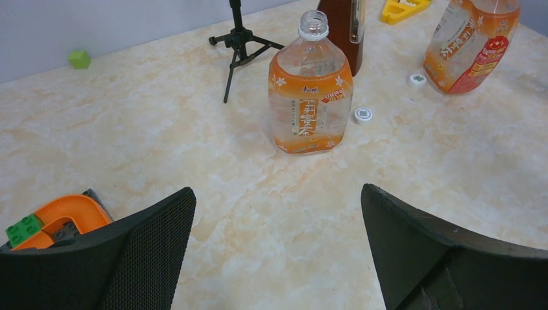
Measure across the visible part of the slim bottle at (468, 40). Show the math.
Actual size: about 11.7 cm
Edges: (437, 25), (501, 57)
Apparent size = sqrt((501 - 437)^2 + (57 - 25)^2) = 72 px
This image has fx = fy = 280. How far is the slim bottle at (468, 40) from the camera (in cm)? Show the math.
Depth = focal length * actual size / apparent size = 280 * 11.7 / 72 = 45.5 cm
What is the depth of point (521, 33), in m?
0.59
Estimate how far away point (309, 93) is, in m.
0.31
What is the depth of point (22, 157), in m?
0.43
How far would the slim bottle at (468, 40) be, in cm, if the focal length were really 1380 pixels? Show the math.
Depth = focal length * actual size / apparent size = 1380 * 11.7 / 72 = 224.2 cm
